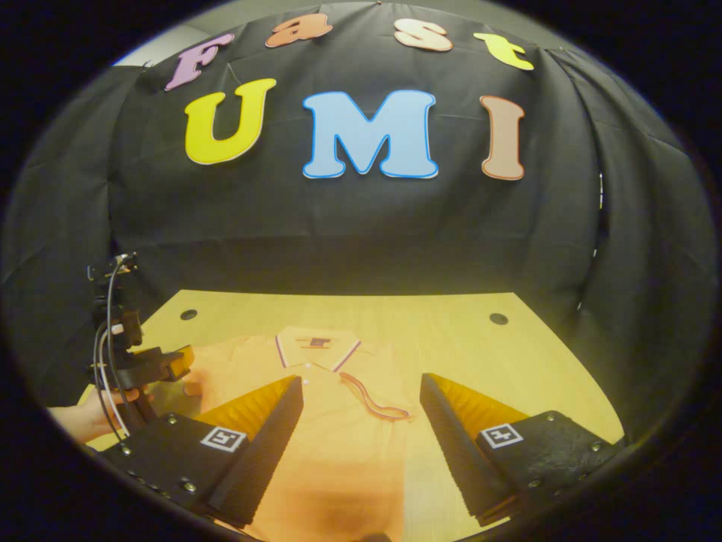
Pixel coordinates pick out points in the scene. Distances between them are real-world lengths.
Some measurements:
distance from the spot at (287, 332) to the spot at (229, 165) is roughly 52.0 cm
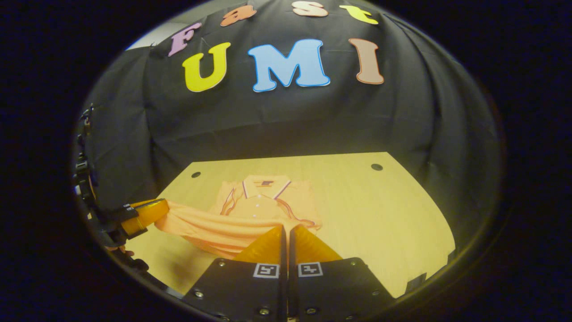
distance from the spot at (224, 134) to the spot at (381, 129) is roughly 77.1 cm
